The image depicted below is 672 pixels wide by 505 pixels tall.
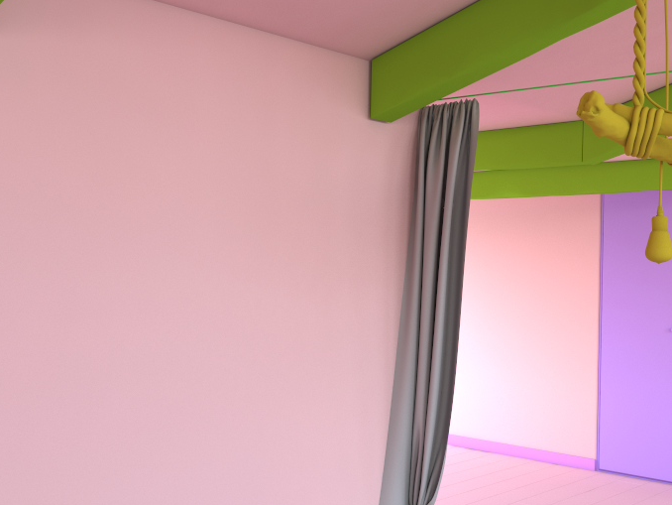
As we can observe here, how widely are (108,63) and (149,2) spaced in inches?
12.0

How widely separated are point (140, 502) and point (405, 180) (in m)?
2.00

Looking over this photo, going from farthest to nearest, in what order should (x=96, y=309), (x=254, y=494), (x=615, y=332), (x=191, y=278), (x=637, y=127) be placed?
1. (x=615, y=332)
2. (x=254, y=494)
3. (x=191, y=278)
4. (x=96, y=309)
5. (x=637, y=127)

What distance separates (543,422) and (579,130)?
4.21 metres

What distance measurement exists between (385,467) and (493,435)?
539cm

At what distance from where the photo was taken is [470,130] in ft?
14.0

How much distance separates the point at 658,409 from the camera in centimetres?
804

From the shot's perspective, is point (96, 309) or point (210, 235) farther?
point (210, 235)

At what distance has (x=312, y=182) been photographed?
3.91 metres

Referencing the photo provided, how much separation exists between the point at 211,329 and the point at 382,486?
1.31m

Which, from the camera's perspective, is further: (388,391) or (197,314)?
(388,391)

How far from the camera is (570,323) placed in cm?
874

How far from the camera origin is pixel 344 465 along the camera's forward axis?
4.06 m

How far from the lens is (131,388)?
3.26 metres

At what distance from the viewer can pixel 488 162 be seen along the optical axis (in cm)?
610

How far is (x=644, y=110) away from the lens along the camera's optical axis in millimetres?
2957

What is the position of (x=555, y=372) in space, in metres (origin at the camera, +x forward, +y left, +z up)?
(8.85, -2.24, -1.23)

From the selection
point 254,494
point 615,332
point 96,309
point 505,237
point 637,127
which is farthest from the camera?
point 505,237

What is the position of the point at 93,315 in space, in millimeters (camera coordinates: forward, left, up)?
(3152, 854, -221)

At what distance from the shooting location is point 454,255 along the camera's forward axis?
4281mm

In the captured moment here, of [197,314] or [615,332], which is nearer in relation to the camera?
[197,314]

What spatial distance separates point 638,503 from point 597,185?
2.77 m

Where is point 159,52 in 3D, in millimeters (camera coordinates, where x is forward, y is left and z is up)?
(3347, 659, 748)
